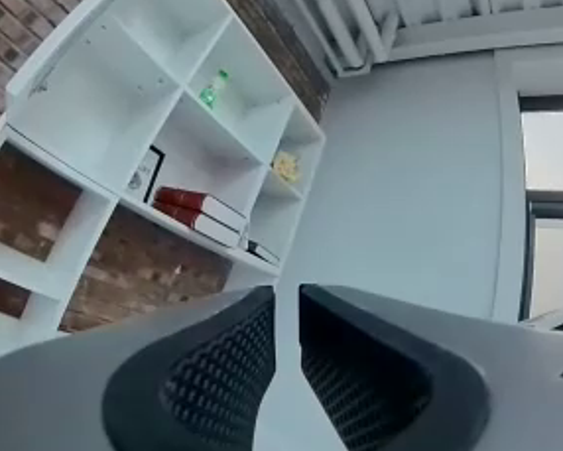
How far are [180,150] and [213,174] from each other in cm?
17.1

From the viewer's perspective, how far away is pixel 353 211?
1.438 meters

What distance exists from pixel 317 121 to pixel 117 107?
51.09 inches

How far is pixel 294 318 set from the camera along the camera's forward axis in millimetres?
1355

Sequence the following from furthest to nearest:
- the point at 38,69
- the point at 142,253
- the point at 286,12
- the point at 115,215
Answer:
1. the point at 286,12
2. the point at 142,253
3. the point at 115,215
4. the point at 38,69

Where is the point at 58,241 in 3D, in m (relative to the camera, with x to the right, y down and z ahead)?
(-0.590, 0.071, 0.702)

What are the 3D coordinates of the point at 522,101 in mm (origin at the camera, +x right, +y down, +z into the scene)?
(1495, -669, 1413)

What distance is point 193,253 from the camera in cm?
119.2

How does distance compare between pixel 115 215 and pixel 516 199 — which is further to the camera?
pixel 516 199

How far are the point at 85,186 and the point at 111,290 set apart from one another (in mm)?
493

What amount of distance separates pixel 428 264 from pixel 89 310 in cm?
124.0

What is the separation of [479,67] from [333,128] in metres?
0.928

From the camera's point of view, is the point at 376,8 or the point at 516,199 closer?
the point at 516,199

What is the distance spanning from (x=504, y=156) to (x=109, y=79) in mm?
1570

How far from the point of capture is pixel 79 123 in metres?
0.686

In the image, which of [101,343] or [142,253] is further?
[142,253]

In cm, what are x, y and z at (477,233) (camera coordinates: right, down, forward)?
(79.0, 6.6, 110.8)

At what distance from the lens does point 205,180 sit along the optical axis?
109.5 cm

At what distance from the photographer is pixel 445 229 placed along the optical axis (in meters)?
1.183

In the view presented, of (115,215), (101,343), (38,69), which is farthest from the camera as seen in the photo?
(115,215)

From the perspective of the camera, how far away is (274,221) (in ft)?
4.090

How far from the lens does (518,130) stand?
3.643 feet

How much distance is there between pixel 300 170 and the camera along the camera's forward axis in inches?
50.23
